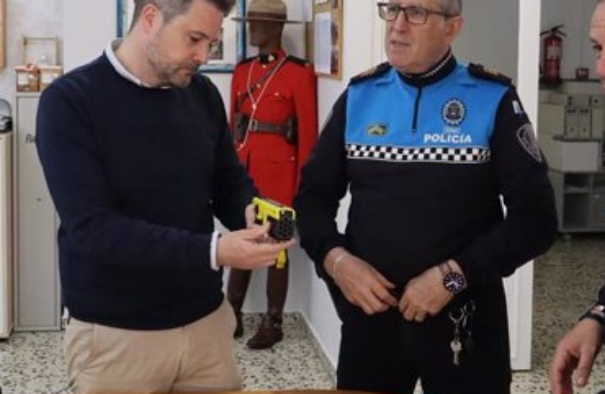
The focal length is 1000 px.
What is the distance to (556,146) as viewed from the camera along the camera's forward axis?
8497mm

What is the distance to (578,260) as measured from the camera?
765 centimetres

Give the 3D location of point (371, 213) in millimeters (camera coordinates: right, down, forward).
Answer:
(172, 40, 2479)

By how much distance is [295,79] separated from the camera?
516cm

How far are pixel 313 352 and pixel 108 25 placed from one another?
81.3 inches

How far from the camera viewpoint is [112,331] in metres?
2.32

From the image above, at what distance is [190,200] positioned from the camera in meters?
2.38

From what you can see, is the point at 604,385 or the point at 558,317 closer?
the point at 604,385

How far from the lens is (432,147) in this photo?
243cm

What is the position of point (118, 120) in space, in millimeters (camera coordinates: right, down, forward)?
(-418, -175, 2292)

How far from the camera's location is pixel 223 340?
2.42 meters

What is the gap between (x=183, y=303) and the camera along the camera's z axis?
92.3 inches

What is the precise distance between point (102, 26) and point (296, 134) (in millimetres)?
1244

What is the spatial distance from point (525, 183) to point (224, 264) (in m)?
0.77

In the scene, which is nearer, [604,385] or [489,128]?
[489,128]

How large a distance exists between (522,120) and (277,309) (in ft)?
10.3

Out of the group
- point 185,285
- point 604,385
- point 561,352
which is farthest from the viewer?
point 604,385

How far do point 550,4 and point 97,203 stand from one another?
24.8 ft

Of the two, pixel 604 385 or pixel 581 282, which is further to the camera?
pixel 581 282

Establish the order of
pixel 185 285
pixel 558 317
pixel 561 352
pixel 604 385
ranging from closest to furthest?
pixel 561 352
pixel 185 285
pixel 604 385
pixel 558 317

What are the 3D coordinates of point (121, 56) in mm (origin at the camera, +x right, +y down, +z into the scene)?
(-424, -331, 2366)

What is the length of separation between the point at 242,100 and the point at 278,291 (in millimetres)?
1046

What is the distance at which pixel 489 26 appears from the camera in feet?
14.7
